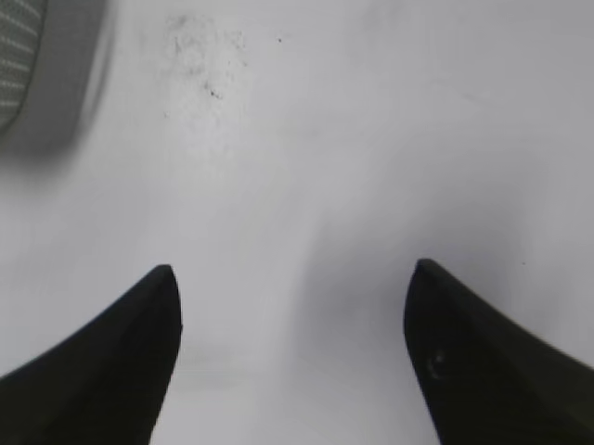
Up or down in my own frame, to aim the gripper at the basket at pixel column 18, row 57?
up
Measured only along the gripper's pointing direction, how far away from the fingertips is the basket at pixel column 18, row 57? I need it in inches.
6 in
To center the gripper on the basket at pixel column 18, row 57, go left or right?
left
